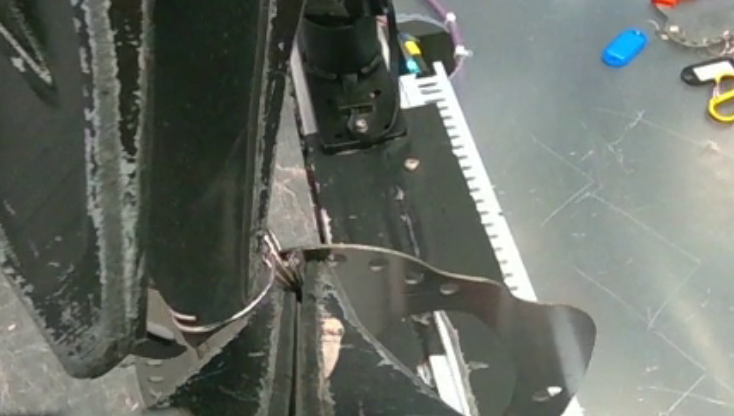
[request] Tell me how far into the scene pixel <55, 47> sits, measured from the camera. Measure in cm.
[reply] Around 8.5 cm.
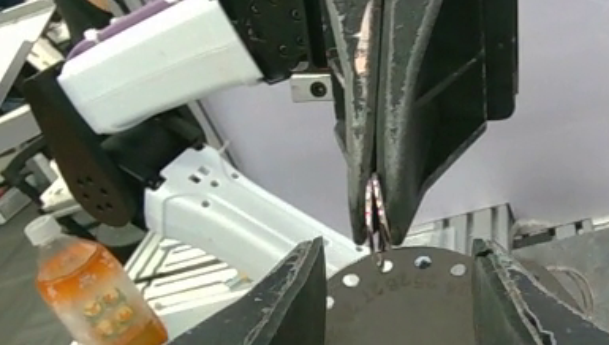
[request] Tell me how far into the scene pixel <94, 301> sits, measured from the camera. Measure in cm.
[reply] Around 75.0 cm.
